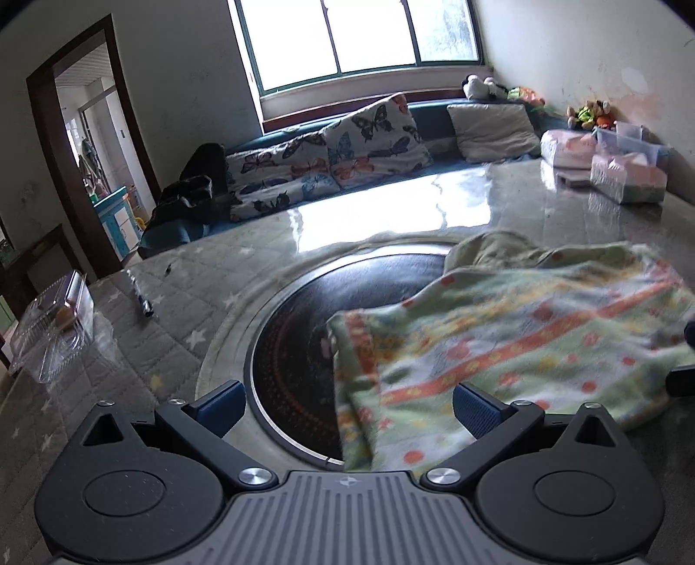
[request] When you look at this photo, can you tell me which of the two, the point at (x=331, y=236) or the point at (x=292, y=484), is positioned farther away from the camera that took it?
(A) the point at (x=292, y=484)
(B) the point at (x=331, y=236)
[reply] B
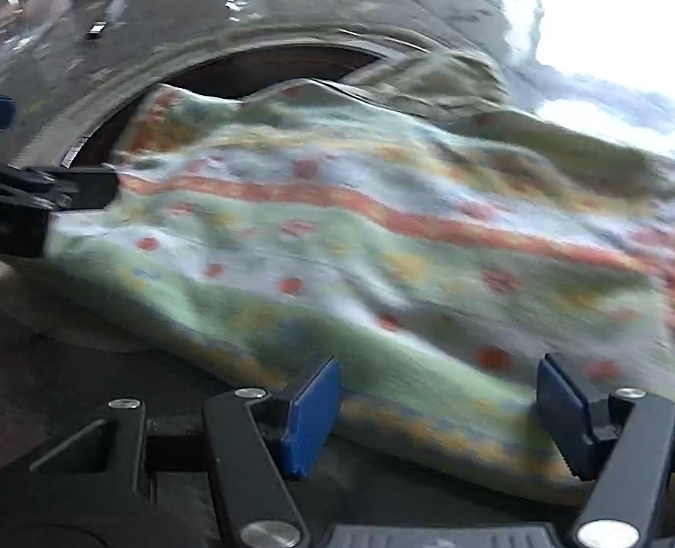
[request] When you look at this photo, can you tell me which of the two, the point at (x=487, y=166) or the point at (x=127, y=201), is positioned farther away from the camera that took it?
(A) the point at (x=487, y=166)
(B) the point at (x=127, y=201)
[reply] B
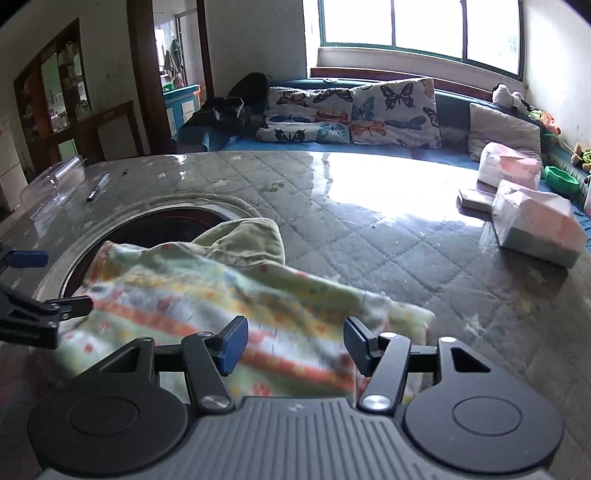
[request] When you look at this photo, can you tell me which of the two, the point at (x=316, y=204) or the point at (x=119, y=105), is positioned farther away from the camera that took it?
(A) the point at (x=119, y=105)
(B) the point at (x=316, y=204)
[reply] A
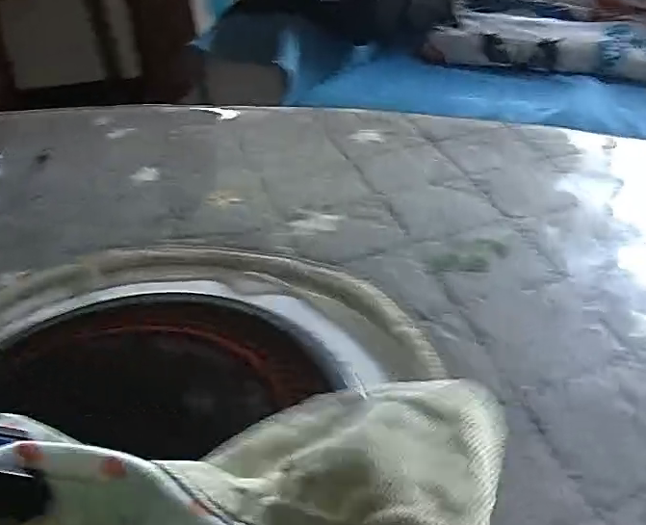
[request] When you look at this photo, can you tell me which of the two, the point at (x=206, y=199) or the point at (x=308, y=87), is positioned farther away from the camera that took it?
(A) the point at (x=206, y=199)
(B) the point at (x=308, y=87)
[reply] B
